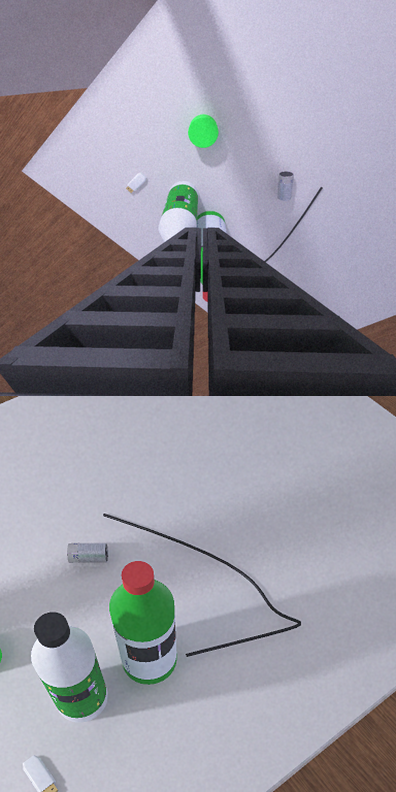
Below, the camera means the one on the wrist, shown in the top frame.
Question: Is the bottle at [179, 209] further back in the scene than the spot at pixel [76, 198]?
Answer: no

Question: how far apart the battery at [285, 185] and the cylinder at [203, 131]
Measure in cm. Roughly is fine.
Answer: 18 cm

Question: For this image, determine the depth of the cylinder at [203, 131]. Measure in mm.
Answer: 362 mm

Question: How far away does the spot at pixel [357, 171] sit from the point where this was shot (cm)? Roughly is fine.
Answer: 42 cm

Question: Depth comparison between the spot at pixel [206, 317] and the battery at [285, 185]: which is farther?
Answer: the spot at pixel [206, 317]

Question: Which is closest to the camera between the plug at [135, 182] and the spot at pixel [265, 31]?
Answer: the spot at pixel [265, 31]

